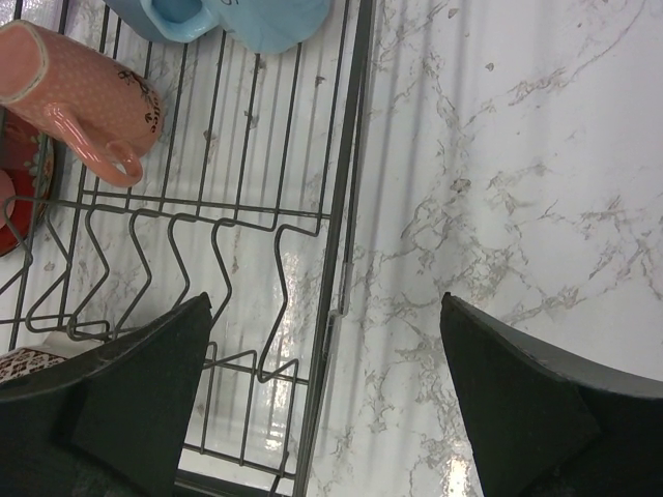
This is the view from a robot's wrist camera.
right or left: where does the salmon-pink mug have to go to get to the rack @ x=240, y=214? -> Right
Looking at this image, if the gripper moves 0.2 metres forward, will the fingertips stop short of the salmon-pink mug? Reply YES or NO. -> NO
